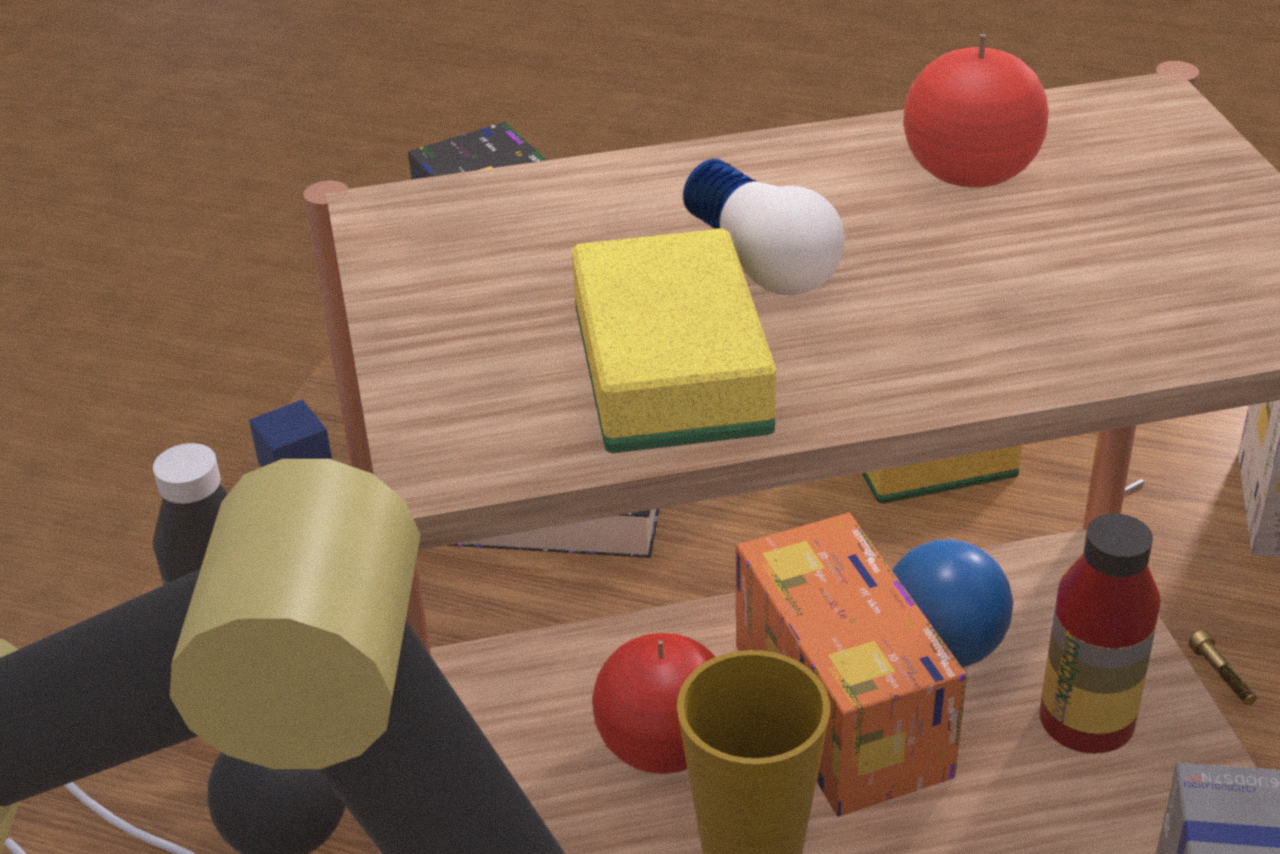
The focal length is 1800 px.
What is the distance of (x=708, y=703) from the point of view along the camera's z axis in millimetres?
816

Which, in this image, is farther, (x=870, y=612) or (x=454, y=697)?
(x=870, y=612)

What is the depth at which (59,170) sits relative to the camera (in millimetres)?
3022

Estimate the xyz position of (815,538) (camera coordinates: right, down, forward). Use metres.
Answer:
(0.089, 0.057, 0.911)

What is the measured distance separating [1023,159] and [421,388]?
0.270 m

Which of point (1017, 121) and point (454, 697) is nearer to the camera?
point (454, 697)

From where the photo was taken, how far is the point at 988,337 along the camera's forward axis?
2.240ft

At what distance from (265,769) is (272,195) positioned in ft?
7.243

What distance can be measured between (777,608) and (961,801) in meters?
0.129

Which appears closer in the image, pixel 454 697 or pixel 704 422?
pixel 454 697

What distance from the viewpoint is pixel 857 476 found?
1086mm

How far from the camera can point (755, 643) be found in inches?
36.26

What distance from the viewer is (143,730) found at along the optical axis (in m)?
0.551

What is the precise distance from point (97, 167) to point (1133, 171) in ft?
8.330

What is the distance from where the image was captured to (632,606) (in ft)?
3.296

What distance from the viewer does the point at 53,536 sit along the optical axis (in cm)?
229.4

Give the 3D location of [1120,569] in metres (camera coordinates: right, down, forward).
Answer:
(0.221, 0.065, 0.825)

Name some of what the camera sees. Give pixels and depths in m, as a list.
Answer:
- ball (271, 807): 0.833 m
